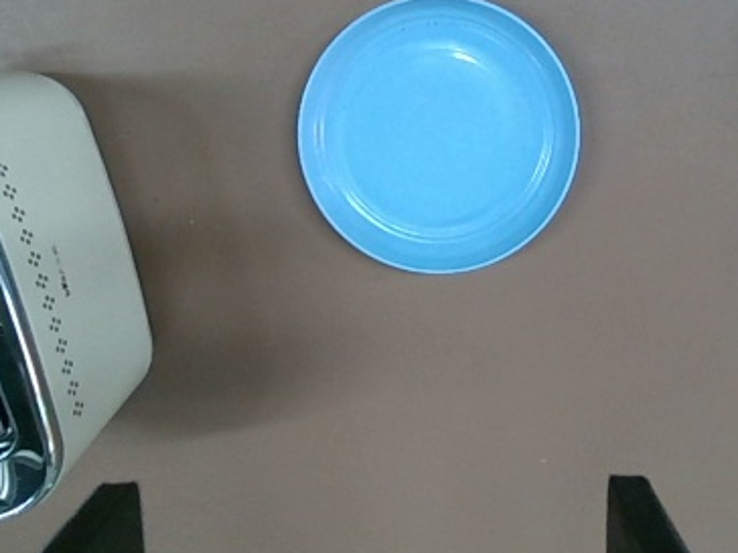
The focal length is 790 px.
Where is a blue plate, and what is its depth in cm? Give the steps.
Location: (438, 124)
Edge pixels: (299, 133), (578, 133)
Size in pixels = 578 - 299 = 279 px
True size ≈ 19.8 cm
Distance from the camera = focal length * true size / size in pixels = 790 * 19.8 / 279 = 56.1 cm
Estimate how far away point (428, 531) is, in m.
0.64
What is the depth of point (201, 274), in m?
0.59
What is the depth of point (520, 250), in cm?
59.5
